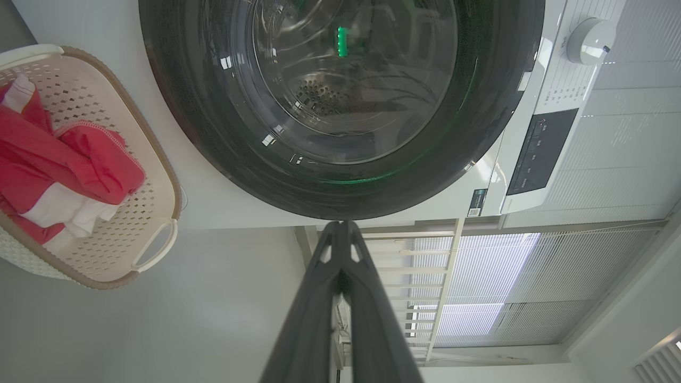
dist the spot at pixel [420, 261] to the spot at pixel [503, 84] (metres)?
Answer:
Straight line: 1.512 meters.
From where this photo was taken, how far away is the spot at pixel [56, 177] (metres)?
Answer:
Around 0.278 meters.
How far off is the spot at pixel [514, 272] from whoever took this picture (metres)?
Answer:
Maybe 1.609 meters.
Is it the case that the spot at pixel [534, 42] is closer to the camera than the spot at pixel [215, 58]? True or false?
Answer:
true
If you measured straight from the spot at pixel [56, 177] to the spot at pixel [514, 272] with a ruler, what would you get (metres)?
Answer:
2.021 meters
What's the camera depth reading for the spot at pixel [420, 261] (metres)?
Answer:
About 1.654 meters from the camera.
